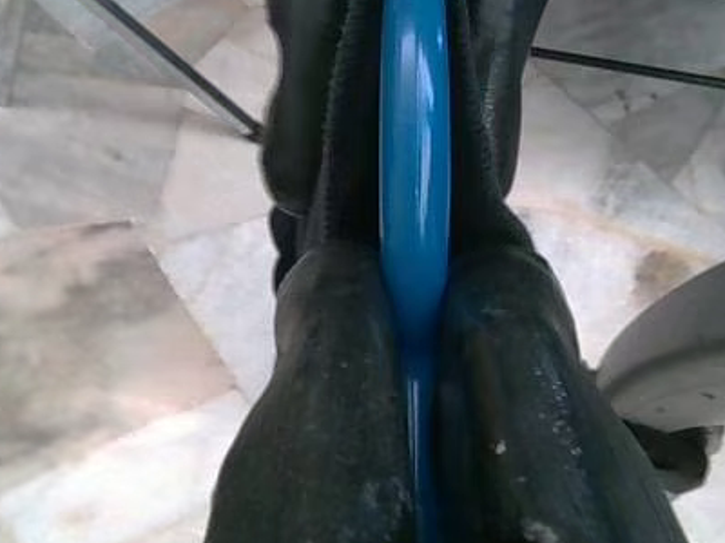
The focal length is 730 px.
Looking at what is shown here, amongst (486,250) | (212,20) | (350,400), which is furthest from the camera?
(212,20)

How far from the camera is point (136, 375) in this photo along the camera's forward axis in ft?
2.891

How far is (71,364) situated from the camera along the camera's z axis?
89.0cm

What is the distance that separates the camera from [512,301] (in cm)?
7.2

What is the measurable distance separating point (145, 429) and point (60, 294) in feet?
0.724

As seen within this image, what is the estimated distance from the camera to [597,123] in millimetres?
1031

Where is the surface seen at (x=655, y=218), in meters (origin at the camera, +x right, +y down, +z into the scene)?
(0.386, -0.070, 0.963)

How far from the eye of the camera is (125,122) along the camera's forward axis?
104.5cm

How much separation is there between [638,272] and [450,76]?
2.980ft

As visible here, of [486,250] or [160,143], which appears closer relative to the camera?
[486,250]

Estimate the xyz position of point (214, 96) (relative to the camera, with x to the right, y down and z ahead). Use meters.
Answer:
(-0.193, -0.230, 0.954)

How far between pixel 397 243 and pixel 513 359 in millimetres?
20

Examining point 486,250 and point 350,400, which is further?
point 486,250

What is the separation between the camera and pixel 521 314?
70mm

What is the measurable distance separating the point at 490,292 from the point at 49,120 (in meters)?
1.106

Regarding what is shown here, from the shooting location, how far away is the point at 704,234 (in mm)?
952

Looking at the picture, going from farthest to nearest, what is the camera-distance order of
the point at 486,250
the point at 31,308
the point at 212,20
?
the point at 212,20 > the point at 31,308 > the point at 486,250

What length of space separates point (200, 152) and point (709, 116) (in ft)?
2.374

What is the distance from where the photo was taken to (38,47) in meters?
1.114

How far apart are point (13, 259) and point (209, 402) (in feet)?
1.116

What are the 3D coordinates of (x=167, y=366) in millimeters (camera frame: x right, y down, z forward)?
(-235, 116, 886)

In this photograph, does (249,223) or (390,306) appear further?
(249,223)

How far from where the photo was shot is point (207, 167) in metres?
1.006
